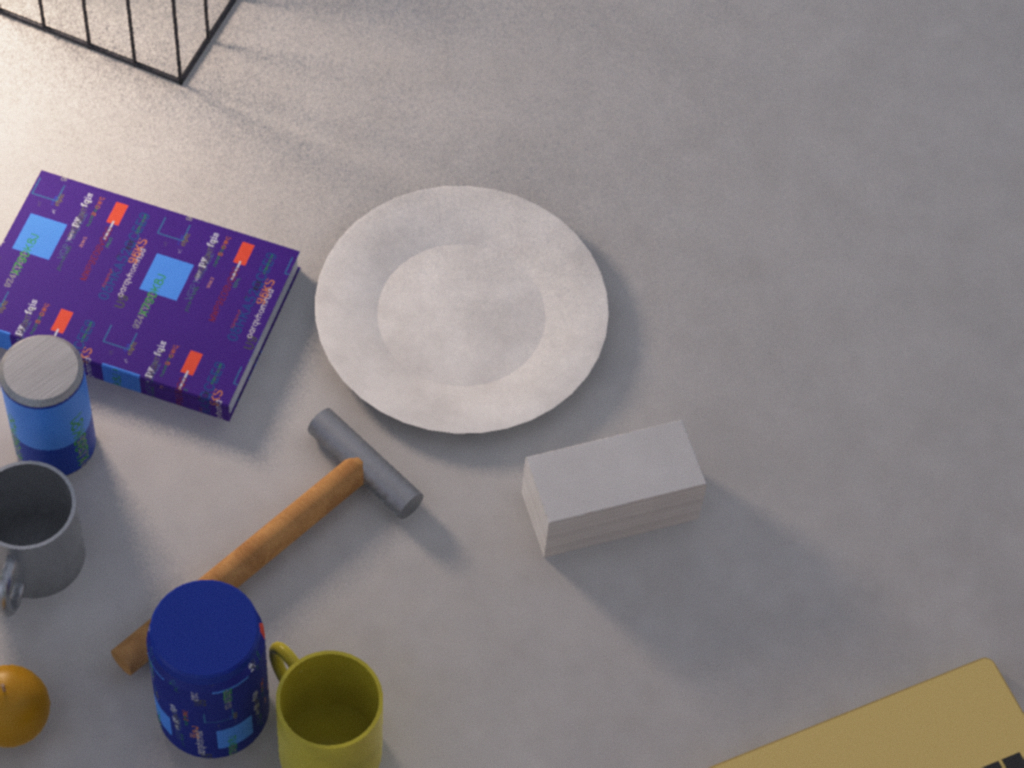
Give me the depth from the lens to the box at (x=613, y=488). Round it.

Maybe 7 feet.

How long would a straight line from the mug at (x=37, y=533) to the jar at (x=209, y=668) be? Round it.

Straight line: 1 foot.

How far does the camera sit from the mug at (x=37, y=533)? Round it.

7 feet, roughly.

